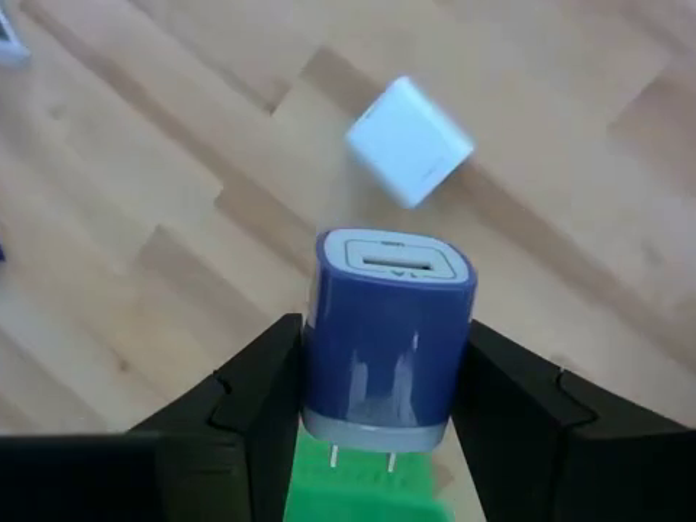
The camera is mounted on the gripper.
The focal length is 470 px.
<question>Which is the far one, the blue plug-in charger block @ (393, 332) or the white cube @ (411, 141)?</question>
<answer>white cube</answer>
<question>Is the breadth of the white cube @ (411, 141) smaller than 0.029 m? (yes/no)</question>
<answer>no</answer>
